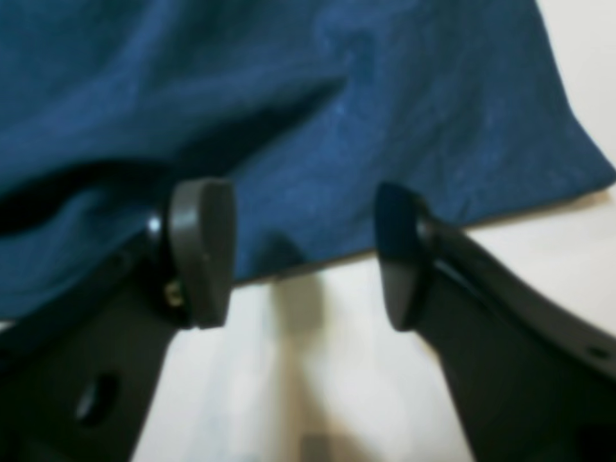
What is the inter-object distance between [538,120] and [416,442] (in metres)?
0.146

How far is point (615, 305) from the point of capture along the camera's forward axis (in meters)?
0.151

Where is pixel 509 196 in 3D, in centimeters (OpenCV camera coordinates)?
(8.4, -1.4, 14.7)

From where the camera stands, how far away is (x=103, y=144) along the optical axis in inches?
5.47

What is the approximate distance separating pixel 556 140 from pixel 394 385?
0.409ft

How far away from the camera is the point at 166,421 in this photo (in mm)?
142

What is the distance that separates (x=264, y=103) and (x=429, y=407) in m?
0.143

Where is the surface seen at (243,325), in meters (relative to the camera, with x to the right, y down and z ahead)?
(-0.026, 0.038, 0.144)

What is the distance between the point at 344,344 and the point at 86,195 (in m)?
0.121

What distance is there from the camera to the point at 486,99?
0.150 m

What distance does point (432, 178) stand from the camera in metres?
0.148

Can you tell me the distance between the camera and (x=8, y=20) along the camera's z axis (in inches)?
5.48

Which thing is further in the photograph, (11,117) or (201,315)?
(11,117)

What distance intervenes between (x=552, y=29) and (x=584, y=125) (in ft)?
0.144

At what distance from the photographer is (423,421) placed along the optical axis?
0.480 feet

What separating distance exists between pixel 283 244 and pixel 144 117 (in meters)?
0.077

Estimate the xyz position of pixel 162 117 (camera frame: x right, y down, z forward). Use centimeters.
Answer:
(-5.9, -4.6, 14.2)

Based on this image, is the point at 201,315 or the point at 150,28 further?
the point at 150,28

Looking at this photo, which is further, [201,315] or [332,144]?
[332,144]

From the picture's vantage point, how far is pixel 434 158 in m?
0.148

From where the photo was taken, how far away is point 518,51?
152mm
